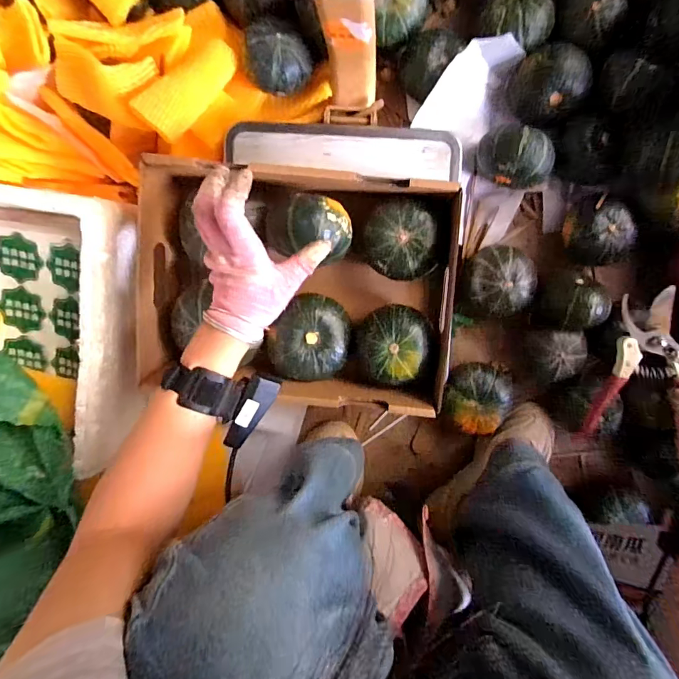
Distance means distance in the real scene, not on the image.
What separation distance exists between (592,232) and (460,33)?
30.6 cm

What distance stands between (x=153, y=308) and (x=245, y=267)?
7.47 inches

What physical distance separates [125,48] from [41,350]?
390 millimetres

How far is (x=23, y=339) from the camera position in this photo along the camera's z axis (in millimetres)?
590

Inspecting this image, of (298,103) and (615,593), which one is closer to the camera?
(615,593)

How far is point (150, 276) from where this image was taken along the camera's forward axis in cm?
49.3

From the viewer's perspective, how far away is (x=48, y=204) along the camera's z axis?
0.477m

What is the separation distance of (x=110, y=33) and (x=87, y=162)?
0.153 metres

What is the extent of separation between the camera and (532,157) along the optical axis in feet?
1.515

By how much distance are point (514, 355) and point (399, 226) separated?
288 mm

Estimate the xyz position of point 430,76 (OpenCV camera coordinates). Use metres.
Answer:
(0.118, -0.339, 0.492)

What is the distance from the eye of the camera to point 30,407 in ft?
1.684

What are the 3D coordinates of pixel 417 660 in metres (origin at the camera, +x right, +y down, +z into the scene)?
(0.069, 0.271, 0.371)

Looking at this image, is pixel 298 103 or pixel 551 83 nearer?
pixel 551 83

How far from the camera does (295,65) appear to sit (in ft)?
1.631

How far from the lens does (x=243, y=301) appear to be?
0.378 m

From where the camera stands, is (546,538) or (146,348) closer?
(546,538)

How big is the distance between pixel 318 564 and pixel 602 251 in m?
0.504

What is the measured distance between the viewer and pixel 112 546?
0.309 meters

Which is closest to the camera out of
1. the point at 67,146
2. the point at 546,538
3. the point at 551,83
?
the point at 546,538

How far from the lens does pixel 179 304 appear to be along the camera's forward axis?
1.632ft

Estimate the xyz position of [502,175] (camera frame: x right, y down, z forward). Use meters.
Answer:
(0.212, -0.214, 0.498)

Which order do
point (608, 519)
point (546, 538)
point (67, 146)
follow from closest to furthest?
point (546, 538) < point (67, 146) < point (608, 519)
